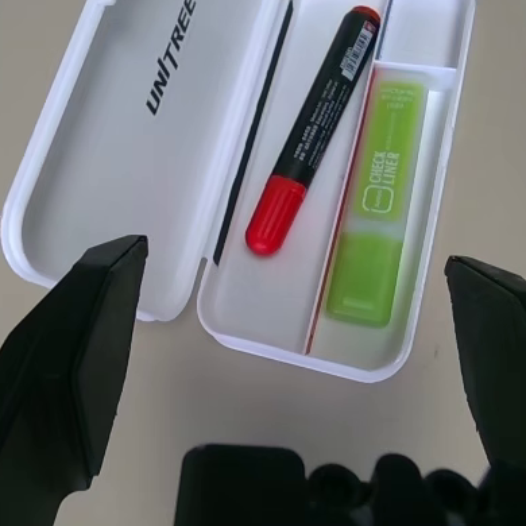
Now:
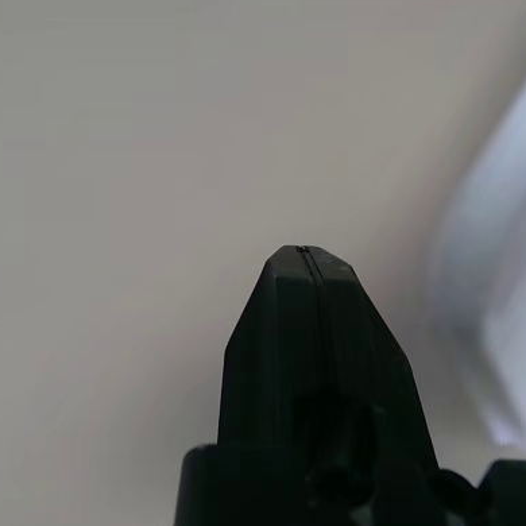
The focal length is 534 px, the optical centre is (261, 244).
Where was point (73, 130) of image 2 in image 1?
out of view
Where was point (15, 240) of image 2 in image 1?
out of view
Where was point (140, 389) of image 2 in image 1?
out of view
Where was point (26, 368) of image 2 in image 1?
out of view
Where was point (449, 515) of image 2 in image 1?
on the gripper
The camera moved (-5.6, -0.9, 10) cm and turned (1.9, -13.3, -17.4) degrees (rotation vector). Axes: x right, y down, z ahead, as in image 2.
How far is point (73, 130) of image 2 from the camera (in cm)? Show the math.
In image 1: out of view, so can't triangulate
Estimated depth ≈ 23.4 cm
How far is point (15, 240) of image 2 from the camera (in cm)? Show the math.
In image 1: out of view, so can't triangulate
Estimated depth ≈ 21.6 cm
